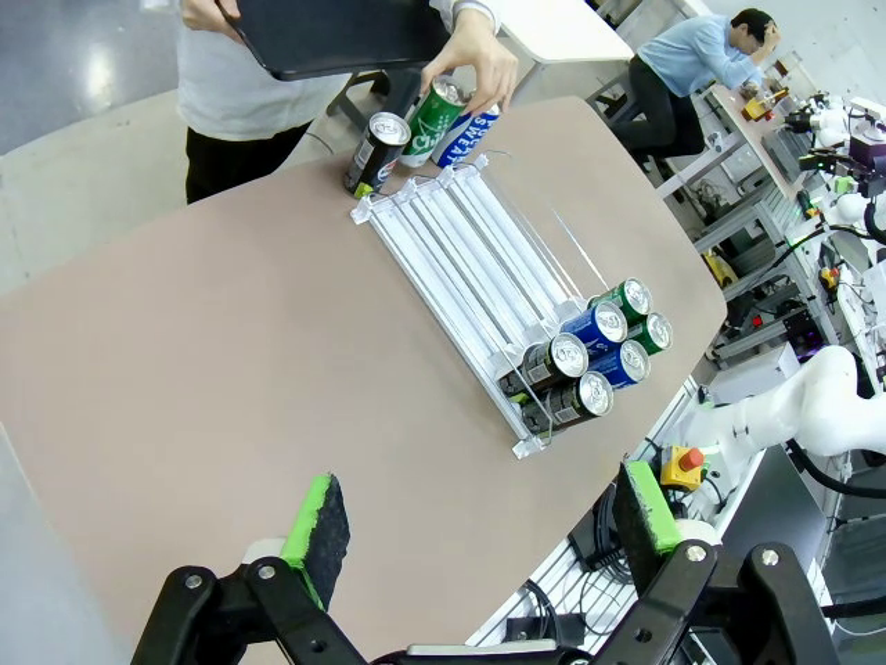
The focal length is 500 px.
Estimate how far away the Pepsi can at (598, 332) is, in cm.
59.6
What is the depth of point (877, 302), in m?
1.812
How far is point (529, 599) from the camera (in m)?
0.696
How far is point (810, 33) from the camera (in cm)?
276.3
